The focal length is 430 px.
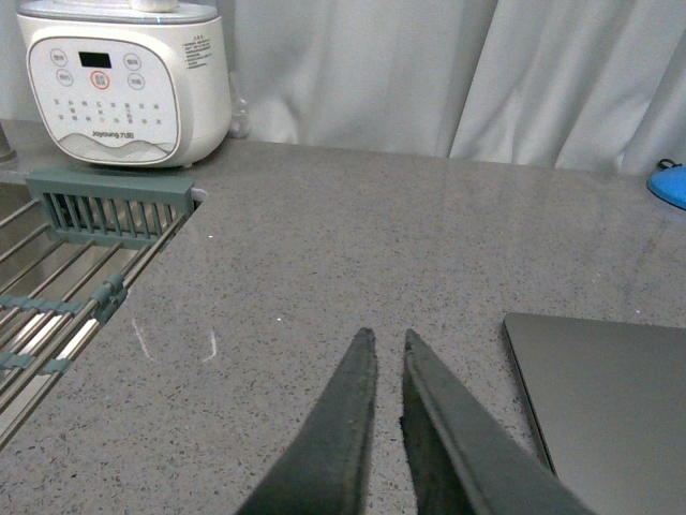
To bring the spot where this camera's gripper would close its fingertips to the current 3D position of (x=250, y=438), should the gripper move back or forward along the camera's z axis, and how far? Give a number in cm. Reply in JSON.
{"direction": "forward", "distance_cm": 14.5}

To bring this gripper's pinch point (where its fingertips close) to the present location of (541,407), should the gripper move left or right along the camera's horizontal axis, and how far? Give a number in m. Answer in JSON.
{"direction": "right", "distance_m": 0.117}

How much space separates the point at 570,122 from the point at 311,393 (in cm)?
56.5

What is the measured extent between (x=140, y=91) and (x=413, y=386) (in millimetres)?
489

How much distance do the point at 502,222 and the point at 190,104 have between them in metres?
0.383

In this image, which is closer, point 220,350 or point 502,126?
point 220,350

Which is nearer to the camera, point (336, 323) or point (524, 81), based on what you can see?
point (336, 323)

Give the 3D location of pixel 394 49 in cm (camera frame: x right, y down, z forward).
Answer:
(6.9, -28.3, 56.4)

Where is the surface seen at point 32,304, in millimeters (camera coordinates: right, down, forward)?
(-302, 39, 412)

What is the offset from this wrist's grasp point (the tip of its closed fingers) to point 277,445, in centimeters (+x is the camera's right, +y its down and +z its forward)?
(-4.8, 8.6, 14.2)

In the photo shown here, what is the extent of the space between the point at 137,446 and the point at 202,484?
46 millimetres

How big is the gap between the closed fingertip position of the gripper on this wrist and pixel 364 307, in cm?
24.9

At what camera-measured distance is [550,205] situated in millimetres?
534

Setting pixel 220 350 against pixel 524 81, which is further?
pixel 524 81

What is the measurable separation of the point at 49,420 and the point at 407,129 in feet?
1.806

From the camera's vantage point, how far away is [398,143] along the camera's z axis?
0.646 m

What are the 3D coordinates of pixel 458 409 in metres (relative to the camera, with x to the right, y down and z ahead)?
(0.019, 0.024, 0.071)

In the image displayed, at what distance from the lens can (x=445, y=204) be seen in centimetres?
51.8

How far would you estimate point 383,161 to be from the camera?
0.628 m

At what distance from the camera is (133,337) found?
311 millimetres

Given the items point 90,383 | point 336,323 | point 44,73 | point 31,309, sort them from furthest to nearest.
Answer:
point 44,73 → point 31,309 → point 336,323 → point 90,383

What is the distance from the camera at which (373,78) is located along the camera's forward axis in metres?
0.590

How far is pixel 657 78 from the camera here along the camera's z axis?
1.845 feet

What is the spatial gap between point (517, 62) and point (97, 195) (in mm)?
566

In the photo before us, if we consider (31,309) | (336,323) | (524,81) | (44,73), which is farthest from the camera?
(524,81)

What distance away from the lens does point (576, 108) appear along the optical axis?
0.601 meters

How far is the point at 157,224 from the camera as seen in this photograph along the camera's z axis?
54.1 centimetres
